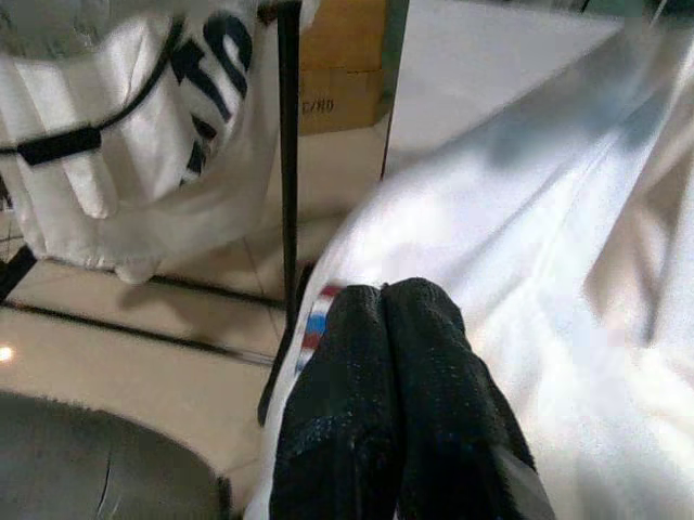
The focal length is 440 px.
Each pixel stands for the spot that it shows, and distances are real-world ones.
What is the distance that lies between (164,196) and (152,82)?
0.151 m

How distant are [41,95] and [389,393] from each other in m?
0.479

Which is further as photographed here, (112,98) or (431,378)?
(112,98)

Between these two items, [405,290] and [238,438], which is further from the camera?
[238,438]

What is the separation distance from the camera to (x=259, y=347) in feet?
2.892

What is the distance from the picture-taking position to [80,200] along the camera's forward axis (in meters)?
0.484

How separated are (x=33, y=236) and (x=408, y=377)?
1.901ft

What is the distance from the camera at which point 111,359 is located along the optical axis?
33.21 inches

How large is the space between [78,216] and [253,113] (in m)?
0.238

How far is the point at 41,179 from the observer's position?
0.462 meters

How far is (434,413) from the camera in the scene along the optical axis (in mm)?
59

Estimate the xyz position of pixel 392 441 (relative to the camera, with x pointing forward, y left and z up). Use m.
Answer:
(0.057, -0.006, -0.025)

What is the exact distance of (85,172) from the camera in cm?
46.0

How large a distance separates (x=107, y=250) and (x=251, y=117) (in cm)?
25.7

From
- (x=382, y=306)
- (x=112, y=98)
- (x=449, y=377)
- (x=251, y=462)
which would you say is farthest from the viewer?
(x=251, y=462)

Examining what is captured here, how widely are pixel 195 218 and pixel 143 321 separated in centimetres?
39.7

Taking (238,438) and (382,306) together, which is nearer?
(382,306)

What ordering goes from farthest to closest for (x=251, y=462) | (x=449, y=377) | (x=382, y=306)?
1. (x=251, y=462)
2. (x=382, y=306)
3. (x=449, y=377)

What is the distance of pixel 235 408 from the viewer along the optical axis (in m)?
0.812

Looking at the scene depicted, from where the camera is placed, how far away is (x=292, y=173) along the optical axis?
677mm

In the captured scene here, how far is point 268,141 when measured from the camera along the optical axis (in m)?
0.578

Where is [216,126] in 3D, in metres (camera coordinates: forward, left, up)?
(0.508, 0.151, 0.148)

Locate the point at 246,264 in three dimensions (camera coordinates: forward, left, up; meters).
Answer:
(1.010, 0.229, -0.026)
